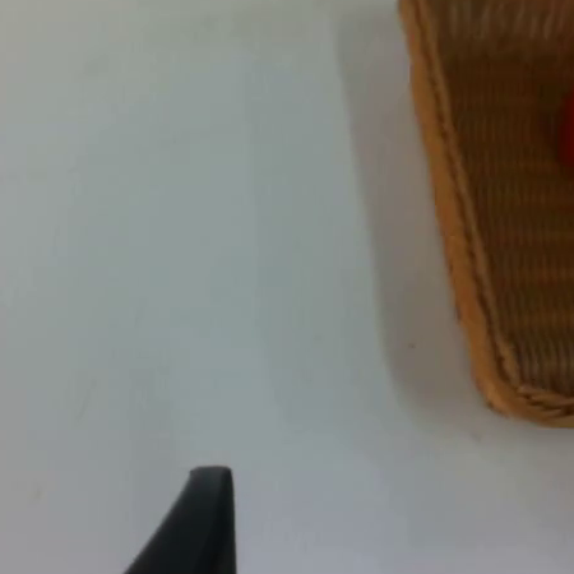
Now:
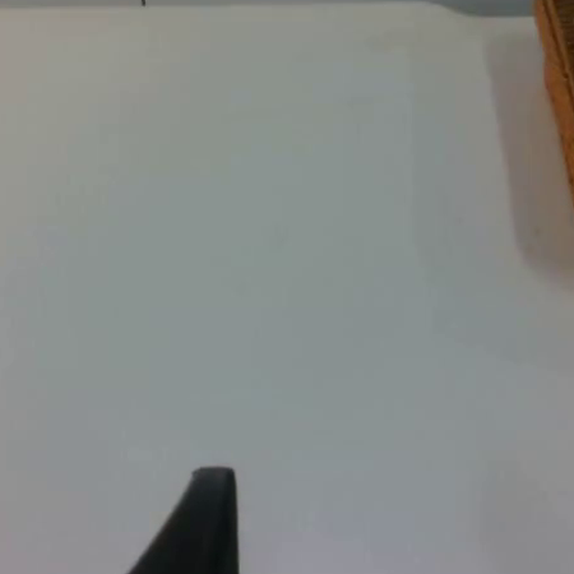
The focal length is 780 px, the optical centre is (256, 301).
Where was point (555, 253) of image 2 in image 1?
[434, 376]
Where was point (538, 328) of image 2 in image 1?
[419, 503]
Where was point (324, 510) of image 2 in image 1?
out of view
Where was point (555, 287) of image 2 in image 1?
[436, 432]
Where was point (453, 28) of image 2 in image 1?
[296, 6]
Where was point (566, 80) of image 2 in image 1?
[444, 139]
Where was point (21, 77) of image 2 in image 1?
out of view
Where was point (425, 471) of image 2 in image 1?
out of view
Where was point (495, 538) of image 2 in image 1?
out of view
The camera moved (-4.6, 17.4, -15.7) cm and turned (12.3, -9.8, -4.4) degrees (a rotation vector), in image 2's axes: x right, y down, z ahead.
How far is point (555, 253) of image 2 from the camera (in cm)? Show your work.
Match in image 1: (434, 376)
Lens distortion: small
Without the rotation = (434, 376) rotated by (-12.3, 9.8, 4.4) degrees = (581, 582)
Disparity in y = 582 - 253 = 329 px
Pixels from centre = 582 - 301 = 281 px
Depth = (focal length * move down - pixels from centre * move ahead) / disparity = (780 * 17.4 - 281 * (-15.7)) / 329 = (13572 - (-4411.7)) / 329 = 17983.7 / 329 = 54.7 cm
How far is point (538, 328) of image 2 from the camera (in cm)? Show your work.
Match in image 1: (419, 503)
Lens distortion: small
Without the rotation = (419, 503) rotated by (-12.3, 9.8, 4.4) degrees = (561, 732)
Disparity in y = 732 - 328 = 404 px
Pixels from centre = 732 - 301 = 431 px
Depth = (focal length * move down - pixels from centre * move ahead) / disparity = (780 * 17.4 - 431 * (-15.7)) / 404 = (13572 - (-6766.7)) / 404 = 20338.7 / 404 = 50.3 cm
